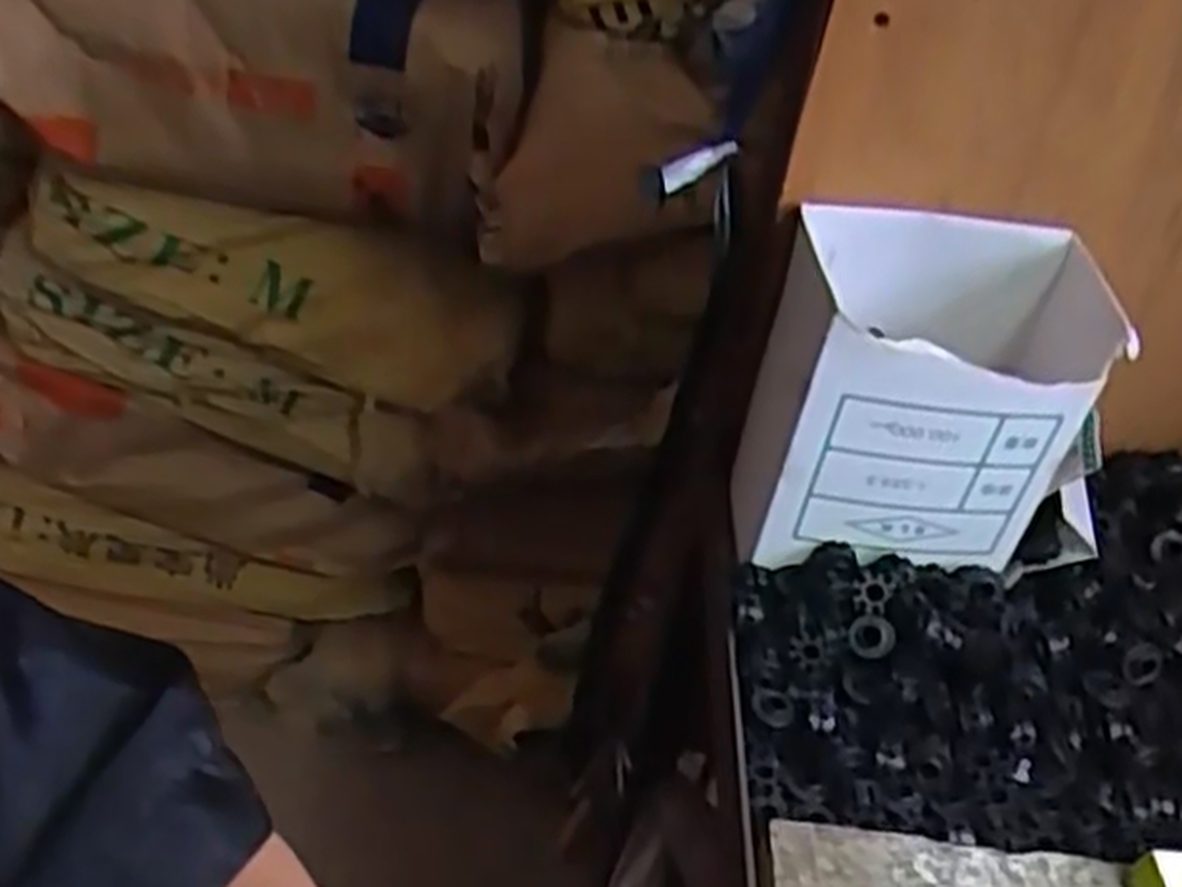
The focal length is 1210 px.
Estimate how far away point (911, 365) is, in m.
0.478
